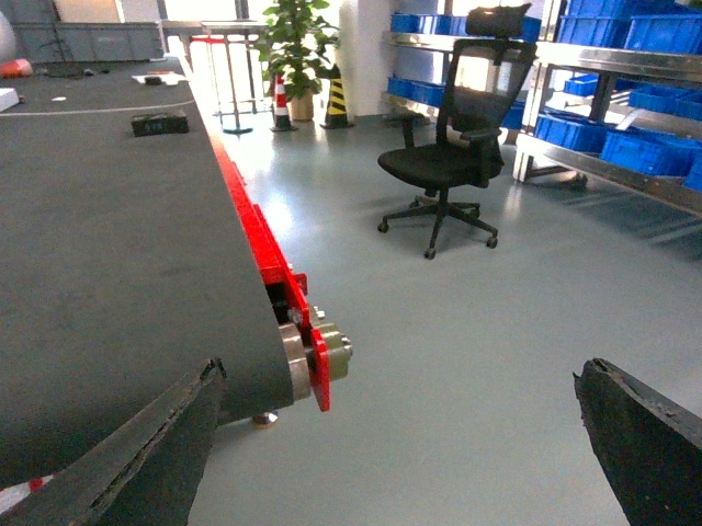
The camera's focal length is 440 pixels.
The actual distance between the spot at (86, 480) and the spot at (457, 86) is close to two hundred fifty-three centimetres.
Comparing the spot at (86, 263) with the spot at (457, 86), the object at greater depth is the spot at (457, 86).
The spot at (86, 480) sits six centimetres from the camera.
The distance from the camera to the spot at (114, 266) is fifty-seven centimetres.
